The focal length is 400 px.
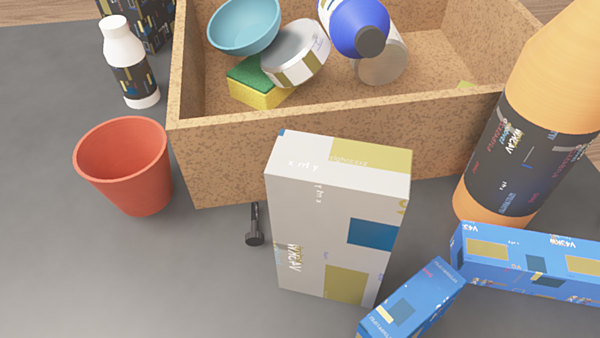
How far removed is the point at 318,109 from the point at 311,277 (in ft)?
0.480

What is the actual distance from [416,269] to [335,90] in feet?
0.890

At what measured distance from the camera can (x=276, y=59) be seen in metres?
0.460

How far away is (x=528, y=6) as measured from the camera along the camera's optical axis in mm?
2035

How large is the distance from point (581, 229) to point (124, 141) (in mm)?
487

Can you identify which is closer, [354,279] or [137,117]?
[354,279]

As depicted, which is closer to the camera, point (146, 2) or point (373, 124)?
point (373, 124)

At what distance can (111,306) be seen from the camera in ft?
1.193

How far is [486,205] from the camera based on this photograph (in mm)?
375

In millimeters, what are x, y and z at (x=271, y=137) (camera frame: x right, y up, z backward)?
(-26, 29, -365)

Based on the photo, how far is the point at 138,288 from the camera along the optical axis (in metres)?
0.374

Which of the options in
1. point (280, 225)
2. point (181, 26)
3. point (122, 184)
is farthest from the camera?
point (181, 26)

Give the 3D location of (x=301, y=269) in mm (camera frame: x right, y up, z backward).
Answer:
(1, -83, -331)

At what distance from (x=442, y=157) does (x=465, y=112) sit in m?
0.065

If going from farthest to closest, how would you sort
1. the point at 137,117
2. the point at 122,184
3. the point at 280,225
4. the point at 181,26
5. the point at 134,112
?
the point at 134,112 > the point at 181,26 > the point at 137,117 > the point at 122,184 > the point at 280,225

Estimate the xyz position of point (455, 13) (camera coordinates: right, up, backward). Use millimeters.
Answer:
(232, 232, -591)

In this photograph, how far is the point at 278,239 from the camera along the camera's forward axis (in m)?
0.301

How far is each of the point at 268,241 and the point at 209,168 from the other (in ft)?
0.311

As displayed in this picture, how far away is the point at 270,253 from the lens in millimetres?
395

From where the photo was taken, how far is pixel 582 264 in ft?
1.111

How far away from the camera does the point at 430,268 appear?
12.11 inches

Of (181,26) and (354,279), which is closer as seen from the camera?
(354,279)

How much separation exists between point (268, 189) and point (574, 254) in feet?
0.921
